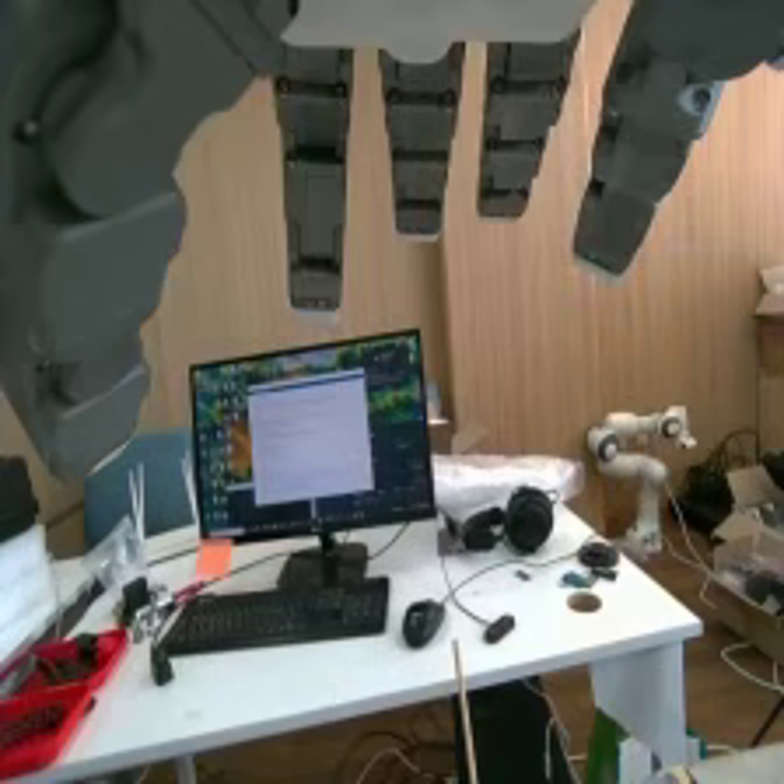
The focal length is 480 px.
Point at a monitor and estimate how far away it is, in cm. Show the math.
Position in the image: (316, 439)
Endpoints: (199, 470), (429, 452)
Apparent size = √((429 - 199)² + (470 - 452)²) = 231 px
Physical size ≈ 52.6 cm
Depth = focal length × physical size / apparent size = 480 × 52.6 / 231 = 109.3 cm
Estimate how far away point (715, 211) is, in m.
2.852
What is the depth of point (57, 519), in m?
2.458
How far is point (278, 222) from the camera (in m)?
2.757
